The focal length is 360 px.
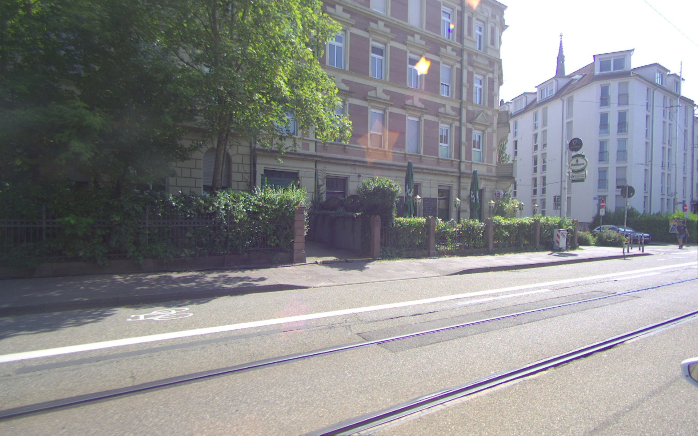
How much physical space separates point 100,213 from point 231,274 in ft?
11.3

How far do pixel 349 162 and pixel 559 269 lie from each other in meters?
11.0

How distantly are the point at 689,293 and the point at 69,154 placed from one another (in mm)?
12887

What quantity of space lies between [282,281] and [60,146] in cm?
538

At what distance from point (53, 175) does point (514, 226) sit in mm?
17147

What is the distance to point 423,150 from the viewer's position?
846 inches

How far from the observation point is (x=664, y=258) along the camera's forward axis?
14477mm

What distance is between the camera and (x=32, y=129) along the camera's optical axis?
776 centimetres

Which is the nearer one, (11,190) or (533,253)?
(11,190)

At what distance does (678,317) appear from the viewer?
560 centimetres

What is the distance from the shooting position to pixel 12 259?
761 cm

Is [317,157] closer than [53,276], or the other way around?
[53,276]

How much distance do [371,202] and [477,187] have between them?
13338 mm

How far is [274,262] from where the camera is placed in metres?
10.5

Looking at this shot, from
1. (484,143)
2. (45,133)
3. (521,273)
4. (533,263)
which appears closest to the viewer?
(45,133)

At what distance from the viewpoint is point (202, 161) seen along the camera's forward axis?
50.1 ft

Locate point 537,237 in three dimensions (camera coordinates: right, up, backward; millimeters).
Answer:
(9255, -781, -17811)

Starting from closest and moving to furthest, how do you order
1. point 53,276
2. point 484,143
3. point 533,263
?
point 53,276, point 533,263, point 484,143

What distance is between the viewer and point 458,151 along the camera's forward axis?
2288cm

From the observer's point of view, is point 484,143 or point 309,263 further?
point 484,143

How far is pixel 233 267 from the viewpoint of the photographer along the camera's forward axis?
31.0 feet

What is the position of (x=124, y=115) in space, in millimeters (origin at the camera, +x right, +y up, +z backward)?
(-5294, 2366, -8355)

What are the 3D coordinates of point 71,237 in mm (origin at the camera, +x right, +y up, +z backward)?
(-6435, -364, -8231)
